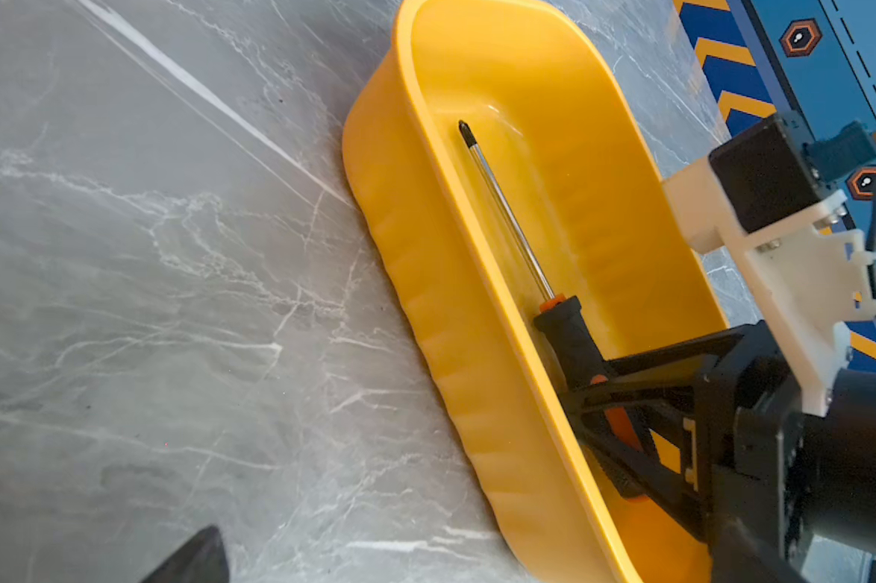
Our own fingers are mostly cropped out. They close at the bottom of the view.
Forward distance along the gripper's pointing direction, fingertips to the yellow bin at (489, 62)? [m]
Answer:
0.223
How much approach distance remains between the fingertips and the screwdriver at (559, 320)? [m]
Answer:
0.150
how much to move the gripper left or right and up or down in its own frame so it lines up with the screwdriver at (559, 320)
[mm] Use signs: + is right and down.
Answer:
(43, 45)
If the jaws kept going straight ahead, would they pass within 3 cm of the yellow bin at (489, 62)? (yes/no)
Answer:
No
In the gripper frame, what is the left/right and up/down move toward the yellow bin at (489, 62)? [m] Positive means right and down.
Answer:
(0.010, -0.060)
